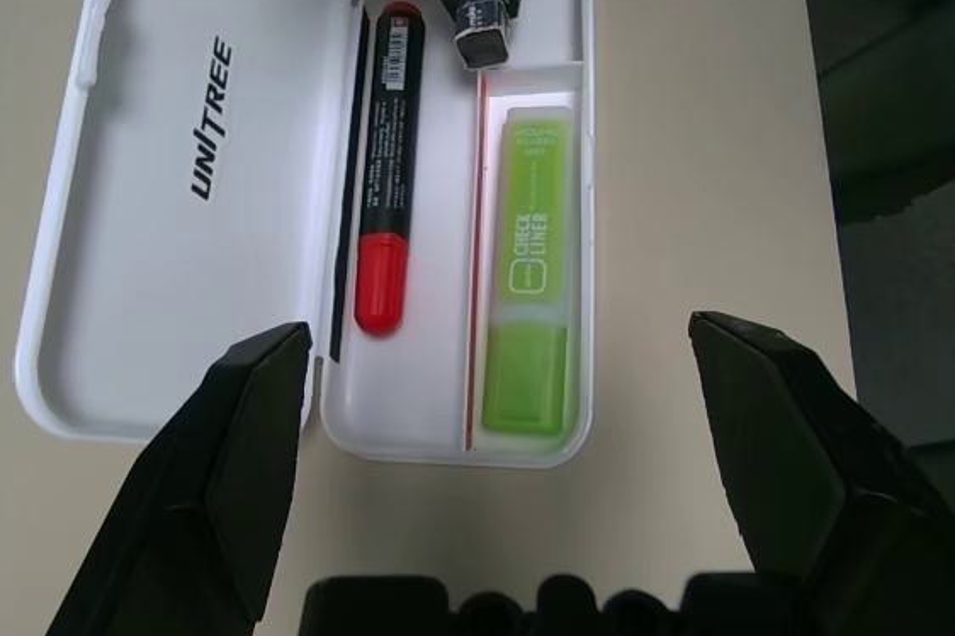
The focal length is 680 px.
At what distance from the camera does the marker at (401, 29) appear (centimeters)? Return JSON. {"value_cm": 24.9}
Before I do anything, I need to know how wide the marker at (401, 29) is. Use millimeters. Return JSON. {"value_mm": 17}
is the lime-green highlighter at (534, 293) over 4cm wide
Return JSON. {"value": false}
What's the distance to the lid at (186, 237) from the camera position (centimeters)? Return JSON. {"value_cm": 19.9}
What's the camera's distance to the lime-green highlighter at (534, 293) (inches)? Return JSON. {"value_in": 8.8}
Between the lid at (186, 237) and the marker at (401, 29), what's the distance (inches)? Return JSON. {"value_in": 4.5}
